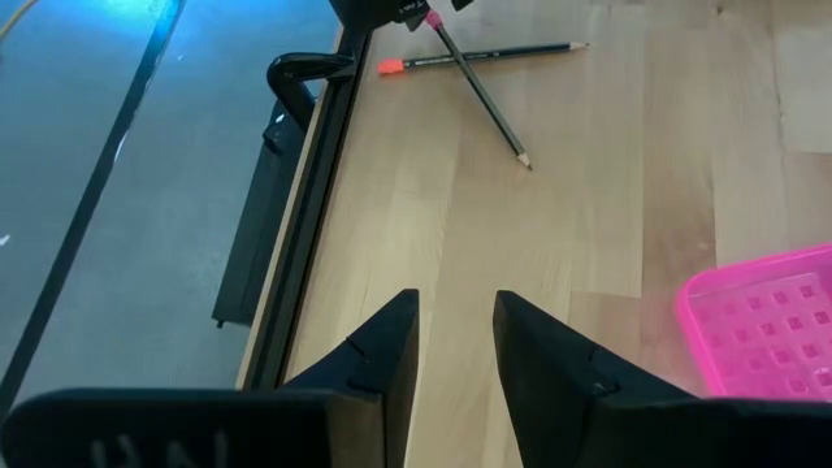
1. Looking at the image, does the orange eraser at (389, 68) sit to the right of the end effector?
No
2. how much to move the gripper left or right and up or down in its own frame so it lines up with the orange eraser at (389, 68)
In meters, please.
left 0.04, then up 0.07
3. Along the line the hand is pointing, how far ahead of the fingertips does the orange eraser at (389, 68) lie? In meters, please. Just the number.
0.31
